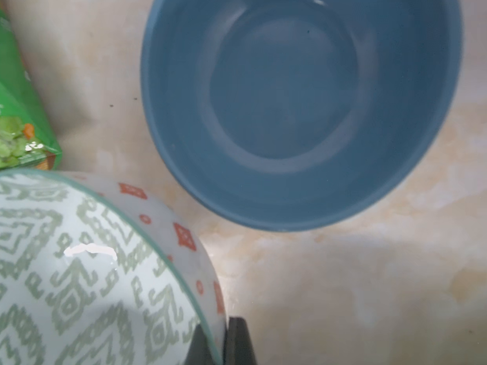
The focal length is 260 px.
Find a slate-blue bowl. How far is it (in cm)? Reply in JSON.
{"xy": [303, 40], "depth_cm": 12.9}
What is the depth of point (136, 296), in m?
0.128
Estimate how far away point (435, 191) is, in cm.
13.3
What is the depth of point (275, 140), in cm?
14.3
